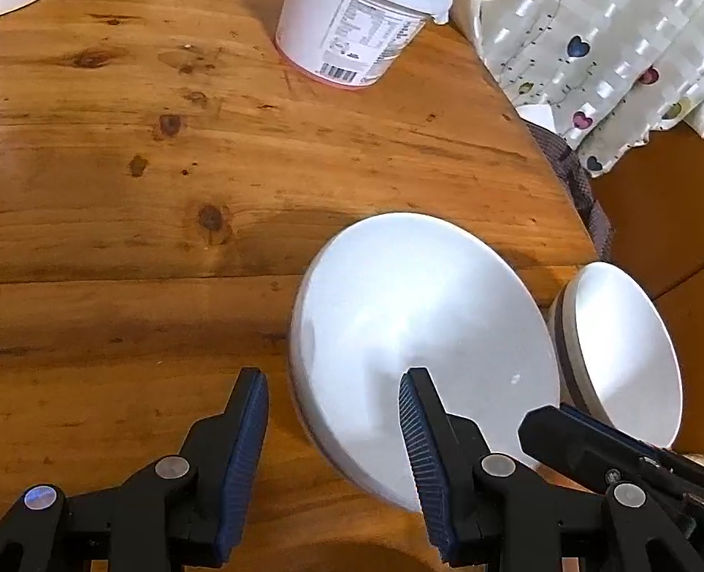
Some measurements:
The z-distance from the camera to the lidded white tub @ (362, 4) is 24 cm.
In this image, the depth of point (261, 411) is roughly 11 cm.
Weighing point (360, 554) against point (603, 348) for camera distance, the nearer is point (360, 554).
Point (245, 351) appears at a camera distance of 18 cm.
